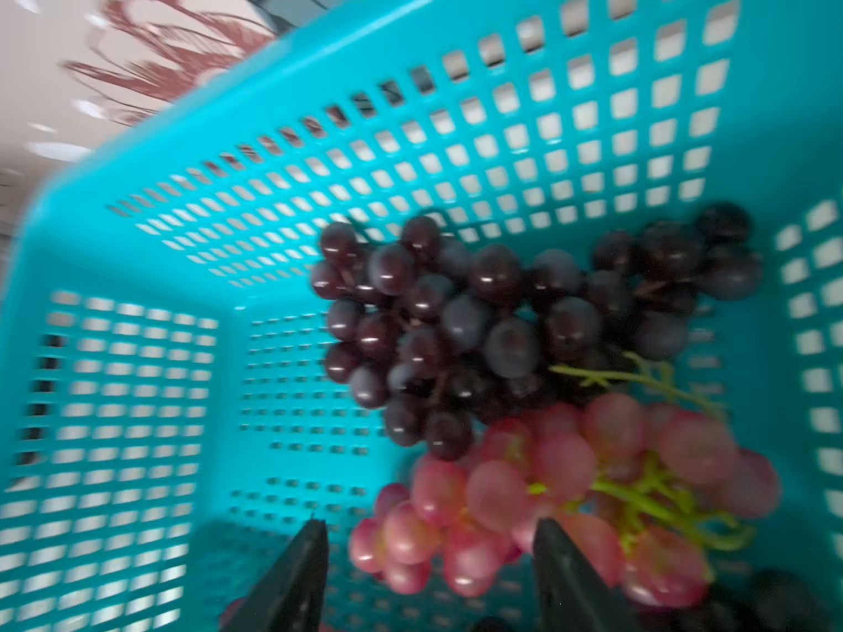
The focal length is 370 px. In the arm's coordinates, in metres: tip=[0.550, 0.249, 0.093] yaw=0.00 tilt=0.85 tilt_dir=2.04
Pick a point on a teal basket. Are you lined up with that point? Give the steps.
Teal basket: at (133, 401)
Going straight down, the gripper lands at: (473, 518)
Offset right in the image ≈ -0.201 m
Offset up in the image ≈ 0.040 m
Image right, in the arm's axes = (cos(yaw), sin(yaw)) = (cos(0.00), sin(0.00)) = (1.000, 0.000)
Image up, in the arm's axes = (-sin(yaw), cos(yaw)) = (0.000, 1.000)
Move = offset right · image right + offset up · image up = -0.201 · (1.000, 0.000) + 0.040 · (0.000, 1.000) = (-0.201, 0.040) m
New position = tip + move = (0.550, 0.249) + (-0.201, 0.040) = (0.349, 0.289) m
Length of the move = √((-0.201)² + 0.040²) = 0.205 m
Lined up (within 0.02 m)? 0.205 ≥ 0.02, so no
